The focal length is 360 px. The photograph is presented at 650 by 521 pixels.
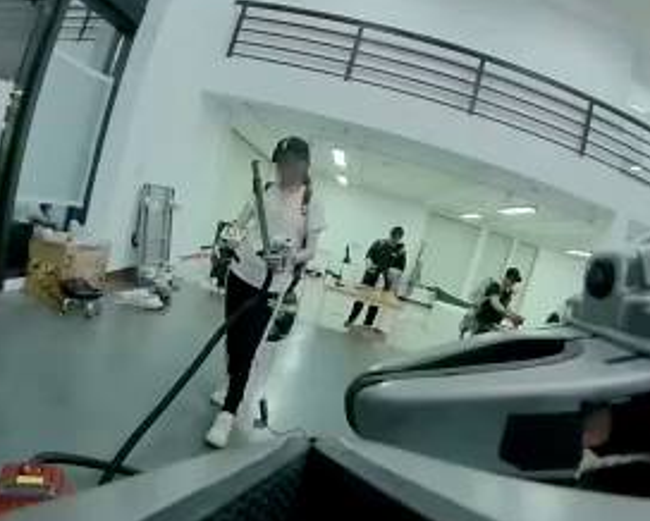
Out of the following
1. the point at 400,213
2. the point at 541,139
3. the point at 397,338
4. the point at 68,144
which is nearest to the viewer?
the point at 68,144

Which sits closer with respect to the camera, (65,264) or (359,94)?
(65,264)

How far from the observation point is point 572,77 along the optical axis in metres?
3.92

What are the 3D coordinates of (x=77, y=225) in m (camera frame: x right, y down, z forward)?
(-2.053, -0.299, 2.620)

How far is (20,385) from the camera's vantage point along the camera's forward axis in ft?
4.58

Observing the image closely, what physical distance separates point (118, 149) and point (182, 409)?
2508 millimetres

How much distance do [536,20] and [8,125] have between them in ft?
19.03

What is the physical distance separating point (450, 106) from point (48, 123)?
409.0 centimetres

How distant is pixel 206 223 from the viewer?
18.235 feet

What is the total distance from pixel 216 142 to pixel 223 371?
3757 millimetres

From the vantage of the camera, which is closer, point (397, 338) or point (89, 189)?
point (89, 189)

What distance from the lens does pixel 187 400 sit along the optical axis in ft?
6.20

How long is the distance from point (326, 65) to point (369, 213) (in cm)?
378.4

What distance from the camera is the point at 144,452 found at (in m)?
1.36

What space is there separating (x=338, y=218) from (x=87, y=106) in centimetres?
539.1

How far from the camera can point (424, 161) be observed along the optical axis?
4.80 m

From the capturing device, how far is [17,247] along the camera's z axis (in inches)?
94.76

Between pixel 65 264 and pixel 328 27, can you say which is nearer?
pixel 65 264

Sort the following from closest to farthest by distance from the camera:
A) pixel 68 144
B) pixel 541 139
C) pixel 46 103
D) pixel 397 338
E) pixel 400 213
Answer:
pixel 46 103 → pixel 68 144 → pixel 541 139 → pixel 397 338 → pixel 400 213

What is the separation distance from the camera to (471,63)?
156.55 inches

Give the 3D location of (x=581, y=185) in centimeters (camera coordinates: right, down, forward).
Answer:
(317.2, -93.7, 391.3)

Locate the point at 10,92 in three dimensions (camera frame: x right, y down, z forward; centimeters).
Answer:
(-219.2, -121.0, 189.2)

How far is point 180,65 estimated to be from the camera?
343.2 centimetres
